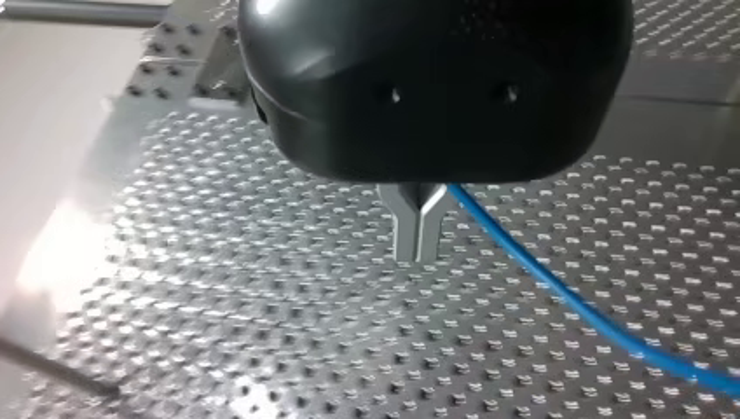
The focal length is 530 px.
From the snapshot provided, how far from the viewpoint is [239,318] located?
391 mm

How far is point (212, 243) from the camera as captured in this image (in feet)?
1.396

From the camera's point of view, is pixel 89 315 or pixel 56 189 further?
pixel 56 189

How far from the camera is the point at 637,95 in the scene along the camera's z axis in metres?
0.458

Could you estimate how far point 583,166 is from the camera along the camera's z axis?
42.7 cm

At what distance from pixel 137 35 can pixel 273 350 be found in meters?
0.446

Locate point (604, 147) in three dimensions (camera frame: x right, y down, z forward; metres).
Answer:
(0.186, -0.064, 0.434)

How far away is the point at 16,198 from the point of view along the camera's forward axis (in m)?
0.500

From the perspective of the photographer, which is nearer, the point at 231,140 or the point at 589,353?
the point at 589,353

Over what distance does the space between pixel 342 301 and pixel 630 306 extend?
7.89 inches

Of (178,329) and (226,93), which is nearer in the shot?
(178,329)

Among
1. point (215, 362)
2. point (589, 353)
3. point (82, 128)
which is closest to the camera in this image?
point (589, 353)

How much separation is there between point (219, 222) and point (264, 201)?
4.0 centimetres

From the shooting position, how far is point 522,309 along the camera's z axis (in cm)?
37.3

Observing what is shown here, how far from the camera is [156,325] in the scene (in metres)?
0.395

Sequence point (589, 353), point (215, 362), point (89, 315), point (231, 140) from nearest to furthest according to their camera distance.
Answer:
point (589, 353), point (215, 362), point (89, 315), point (231, 140)

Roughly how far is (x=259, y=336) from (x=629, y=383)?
25.1 centimetres

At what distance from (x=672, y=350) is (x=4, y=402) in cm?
46.3

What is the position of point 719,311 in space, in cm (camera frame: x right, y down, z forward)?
(23.2, 5.8, 35.9)

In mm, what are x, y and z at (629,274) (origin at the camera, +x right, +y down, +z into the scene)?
(181, 35, 381)

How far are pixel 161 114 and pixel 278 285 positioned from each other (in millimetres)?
221

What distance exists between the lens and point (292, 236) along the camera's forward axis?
0.422 metres

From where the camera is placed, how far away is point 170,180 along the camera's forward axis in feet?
1.514
